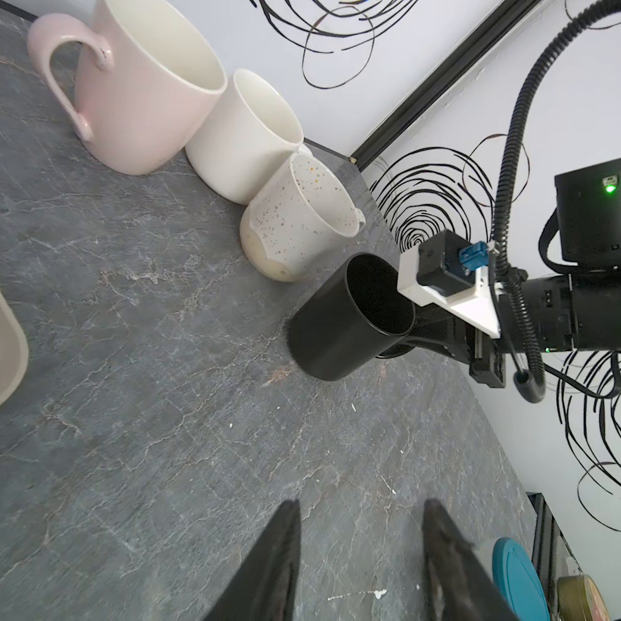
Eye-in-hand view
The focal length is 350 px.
- If you rotated this photo by 180 degrees, would the black mug at pixel 356,315 be the higher of the two, compared with the white mug at pixel 301,216?
- Yes
- Ranking the objects by how close they appear to the image's bottom edge, closest first, does the black mug at pixel 356,315 rank above the white mug at pixel 301,216?
- Yes
